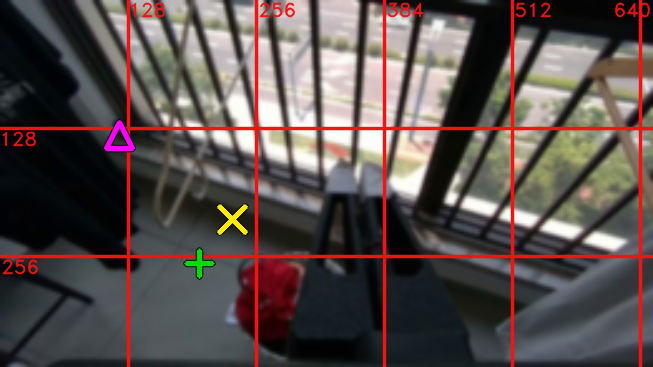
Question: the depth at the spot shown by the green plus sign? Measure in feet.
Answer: about 5 feet

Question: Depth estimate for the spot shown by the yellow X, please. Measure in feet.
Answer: about 5 feet

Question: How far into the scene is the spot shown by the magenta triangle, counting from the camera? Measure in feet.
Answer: about 5 feet

